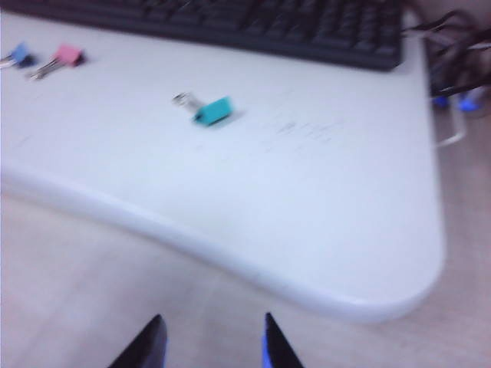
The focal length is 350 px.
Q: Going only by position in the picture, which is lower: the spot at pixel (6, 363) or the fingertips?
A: The spot at pixel (6, 363) is lower in the picture.
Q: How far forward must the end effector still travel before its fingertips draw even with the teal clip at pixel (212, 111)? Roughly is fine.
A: 17 centimeters in the pointing direction.
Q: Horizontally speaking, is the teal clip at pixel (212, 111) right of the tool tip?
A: nope
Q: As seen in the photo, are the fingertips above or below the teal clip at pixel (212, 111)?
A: In the photo, the fingertips are below the teal clip at pixel (212, 111).
